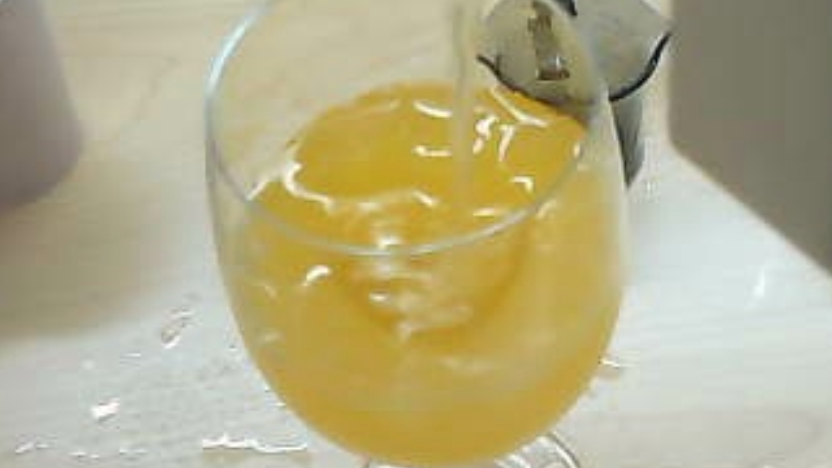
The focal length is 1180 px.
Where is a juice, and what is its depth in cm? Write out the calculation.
Location: (427, 300)
Edge pixels: (227, 274), (620, 274)
Size in pixels = 620 - 227 = 393 px
Real size ≈ 7.3 cm
Distance = focal length · real size / size in pixels = 1180 · 7.3 / 393 = 21.9 cm
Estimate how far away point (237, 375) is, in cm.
38.2
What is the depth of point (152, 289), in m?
0.402
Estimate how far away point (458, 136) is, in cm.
22.9
